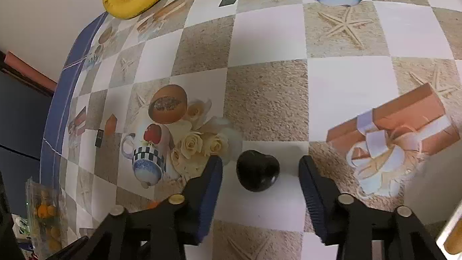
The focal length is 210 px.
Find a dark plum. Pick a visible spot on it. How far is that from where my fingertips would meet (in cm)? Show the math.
Where the fingertips would meet: at (260, 164), depth: about 12.9 cm
Dark plum: at (258, 170), depth: about 11.4 cm
Forward = object depth - fingertip depth = 11.4 - 12.9 = -1.5 cm
Right of the fingertips: about -0.1 cm
Down from the fingertips: about -0.1 cm
Distance = sqrt(forward^2 + right^2 + down^2) = sqrt((-1.5)^2 + (-0.1)^2 + (-0.1)^2) = 1.5 cm
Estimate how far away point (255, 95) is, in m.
0.152
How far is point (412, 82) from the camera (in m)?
0.115
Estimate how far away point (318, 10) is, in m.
0.158
